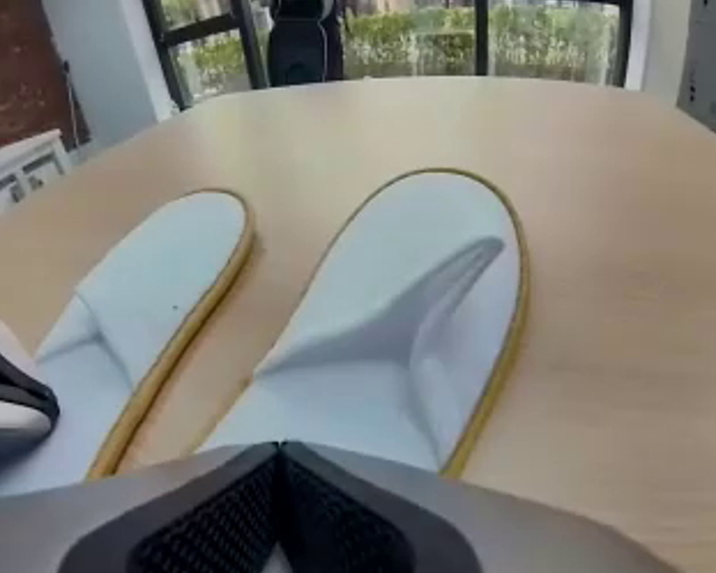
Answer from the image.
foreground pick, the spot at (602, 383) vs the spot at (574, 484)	The spot at (574, 484)
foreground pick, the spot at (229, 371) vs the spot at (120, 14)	The spot at (229, 371)
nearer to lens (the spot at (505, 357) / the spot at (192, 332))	The spot at (505, 357)
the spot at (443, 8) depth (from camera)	182.0 centimetres
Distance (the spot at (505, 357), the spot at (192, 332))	13.6 centimetres
